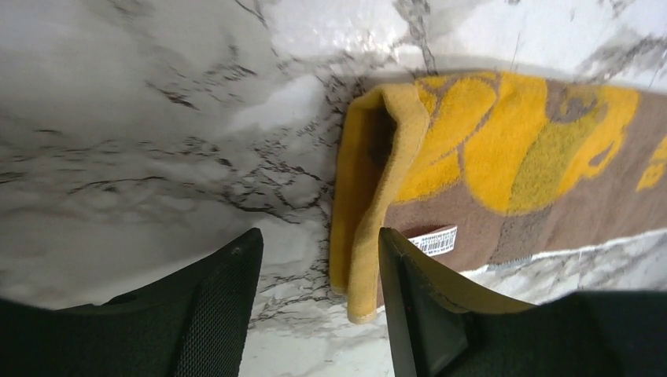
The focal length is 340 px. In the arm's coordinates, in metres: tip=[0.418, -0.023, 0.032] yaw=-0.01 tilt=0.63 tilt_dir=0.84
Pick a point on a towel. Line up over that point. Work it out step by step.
Towel: at (515, 157)
Where the gripper would land: (306, 219)
Gap right in the picture ≈ 0.123 m
Gap up in the picture ≈ 0.017 m
Picture right, in the arm's axes = (cos(yaw), sin(yaw)) = (cos(-0.01), sin(-0.01)) = (1.000, -0.010)
Picture up, in the arm's axes = (-sin(yaw), cos(yaw)) = (0.010, 1.000)
Move = gap right × picture right + gap up × picture up = 0.123 × (1.000, -0.010) + 0.017 × (0.010, 1.000) = (0.123, 0.016) m
New position = tip + move = (0.418, -0.023) + (0.123, 0.016) = (0.541, -0.007) m
Distance to move = √(0.123² + 0.016²) = 0.124 m
Lined up already (within 0.02 m)? 0.124 ≥ 0.02, so no
